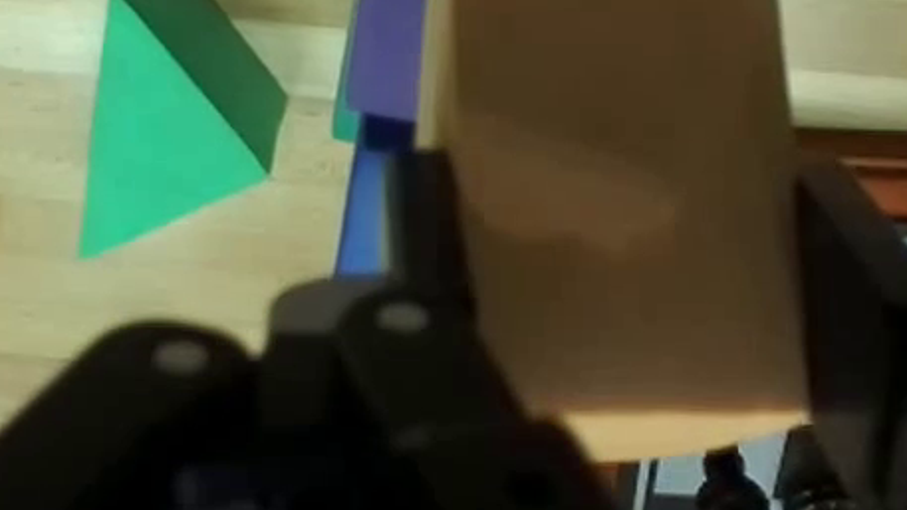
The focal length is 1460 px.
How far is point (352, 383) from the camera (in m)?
0.117
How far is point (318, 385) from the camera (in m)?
0.123
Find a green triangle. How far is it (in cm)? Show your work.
Location: (185, 153)
Edge pixels: (97, 87), (282, 112)
Span in the image = √((282 - 97)² + (112 - 87)²) = 187 px
Physical span ≈ 5.5 cm
Depth = focal length · physical span / span in the image = 1460 · 5.5 / 187 = 42.9 cm
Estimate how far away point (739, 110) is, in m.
0.158
